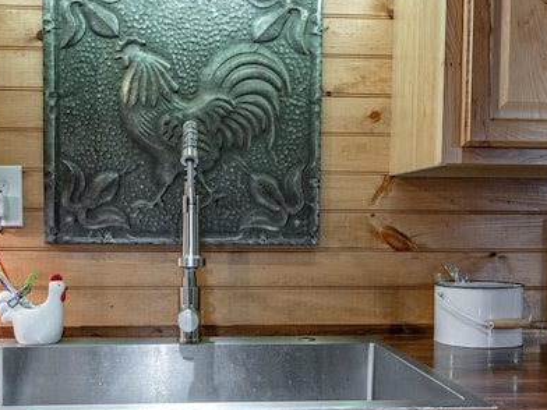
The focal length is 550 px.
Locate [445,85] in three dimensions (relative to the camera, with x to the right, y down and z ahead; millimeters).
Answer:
(326, -227, 1081)

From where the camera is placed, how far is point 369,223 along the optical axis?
1357 millimetres

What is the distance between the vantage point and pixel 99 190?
4.09ft

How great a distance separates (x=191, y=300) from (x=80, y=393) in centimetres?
32

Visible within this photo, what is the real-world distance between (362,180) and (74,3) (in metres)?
0.80

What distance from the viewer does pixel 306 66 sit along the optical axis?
4.35 ft

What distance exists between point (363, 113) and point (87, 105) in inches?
26.0

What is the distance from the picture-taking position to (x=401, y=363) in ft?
3.63

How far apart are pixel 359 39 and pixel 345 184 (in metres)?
0.35

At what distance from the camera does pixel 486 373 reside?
3.34 ft

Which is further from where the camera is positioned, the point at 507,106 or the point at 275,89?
the point at 275,89

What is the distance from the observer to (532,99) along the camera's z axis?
109 cm

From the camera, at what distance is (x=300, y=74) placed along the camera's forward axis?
1.33 metres

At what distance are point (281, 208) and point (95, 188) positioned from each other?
0.44 meters

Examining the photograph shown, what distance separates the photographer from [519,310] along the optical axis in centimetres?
122

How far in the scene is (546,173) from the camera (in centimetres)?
135

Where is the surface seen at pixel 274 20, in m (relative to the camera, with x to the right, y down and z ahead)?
(0.00, -0.44, 1.31)

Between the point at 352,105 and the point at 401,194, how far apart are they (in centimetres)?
25

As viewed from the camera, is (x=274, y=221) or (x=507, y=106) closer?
(x=507, y=106)

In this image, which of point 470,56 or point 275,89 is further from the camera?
point 275,89

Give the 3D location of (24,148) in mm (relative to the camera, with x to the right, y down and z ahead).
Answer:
(-582, -132, 1235)
